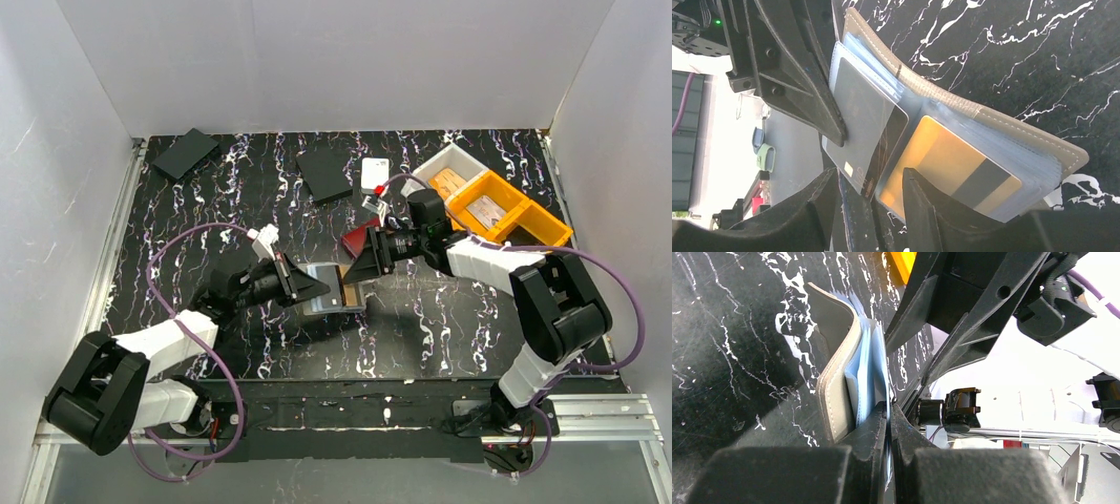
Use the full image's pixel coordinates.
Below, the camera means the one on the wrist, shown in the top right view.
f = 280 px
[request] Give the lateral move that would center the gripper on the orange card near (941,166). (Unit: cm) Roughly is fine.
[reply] 4 centimeters to the right
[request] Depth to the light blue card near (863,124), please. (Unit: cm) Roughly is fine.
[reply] ~16 centimeters
